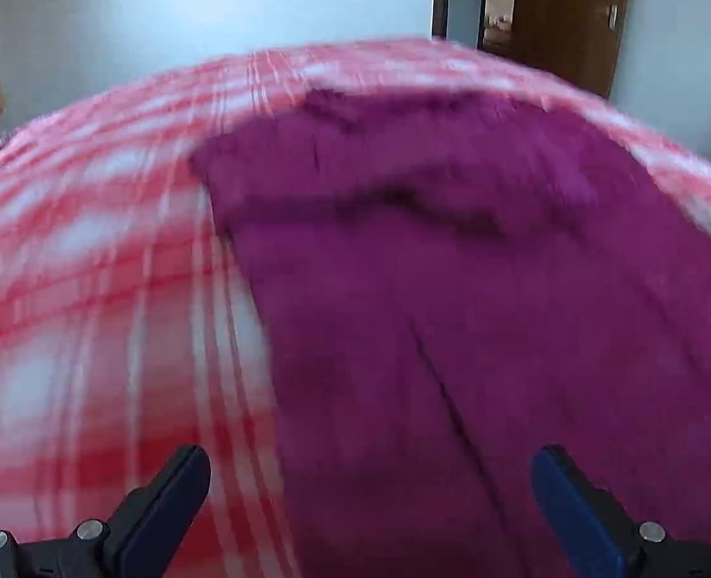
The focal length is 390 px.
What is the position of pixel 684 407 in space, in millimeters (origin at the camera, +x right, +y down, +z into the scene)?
(178, 57, 144)

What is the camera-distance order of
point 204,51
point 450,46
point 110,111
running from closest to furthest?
point 110,111
point 450,46
point 204,51

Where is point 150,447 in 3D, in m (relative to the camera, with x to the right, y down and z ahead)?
(-0.099, 0.072, 0.154)

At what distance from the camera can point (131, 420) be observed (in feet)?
0.539

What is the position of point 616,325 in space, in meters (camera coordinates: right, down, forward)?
(0.149, 0.017, 0.184)

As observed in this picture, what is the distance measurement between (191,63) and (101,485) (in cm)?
221.3

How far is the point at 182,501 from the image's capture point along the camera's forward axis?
0.081 meters

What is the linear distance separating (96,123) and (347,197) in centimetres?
72.2

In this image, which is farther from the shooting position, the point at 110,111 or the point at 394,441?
the point at 110,111

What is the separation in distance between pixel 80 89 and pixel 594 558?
2.442 metres

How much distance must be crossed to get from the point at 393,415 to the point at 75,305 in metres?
0.238

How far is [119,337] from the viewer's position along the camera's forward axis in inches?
8.07

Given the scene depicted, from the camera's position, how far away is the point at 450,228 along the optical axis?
0.244 metres

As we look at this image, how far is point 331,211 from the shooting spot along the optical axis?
25.5 centimetres

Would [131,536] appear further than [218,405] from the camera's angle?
No

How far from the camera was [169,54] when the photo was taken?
5.372 feet

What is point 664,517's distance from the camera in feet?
0.358

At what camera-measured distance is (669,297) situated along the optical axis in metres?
0.198

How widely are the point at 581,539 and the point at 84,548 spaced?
10.6 centimetres

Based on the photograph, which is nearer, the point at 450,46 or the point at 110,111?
the point at 110,111

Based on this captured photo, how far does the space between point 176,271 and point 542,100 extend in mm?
666

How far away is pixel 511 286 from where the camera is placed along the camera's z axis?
20.6cm

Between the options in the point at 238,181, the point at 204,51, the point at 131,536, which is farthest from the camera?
the point at 204,51
